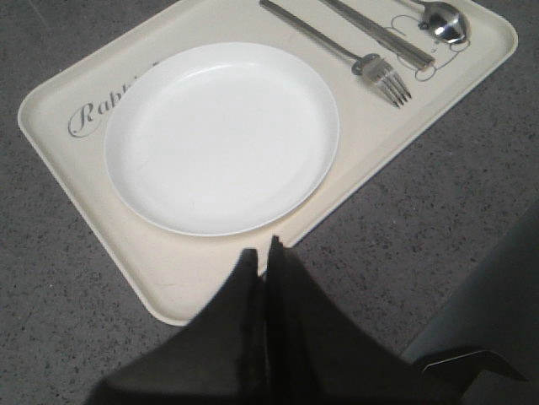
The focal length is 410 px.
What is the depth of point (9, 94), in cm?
39.4
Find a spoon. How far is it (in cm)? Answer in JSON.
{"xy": [444, 20], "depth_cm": 37.6}
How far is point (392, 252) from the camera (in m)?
0.284
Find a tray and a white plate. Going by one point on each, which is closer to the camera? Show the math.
Tray: at (174, 270), depth ≈ 29.0 cm
White plate: at (221, 139), depth ≈ 34.0 cm
Depths: 29.0 < 34.0
Answer: tray
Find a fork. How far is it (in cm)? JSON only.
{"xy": [376, 72], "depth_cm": 34.7}
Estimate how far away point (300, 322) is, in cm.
7.7
